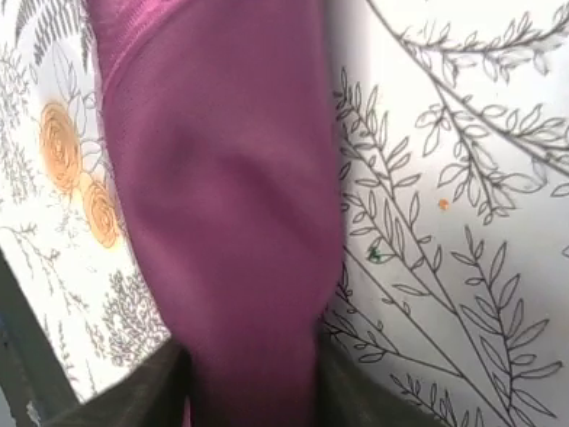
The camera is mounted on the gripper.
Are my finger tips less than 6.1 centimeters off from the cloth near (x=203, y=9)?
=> no
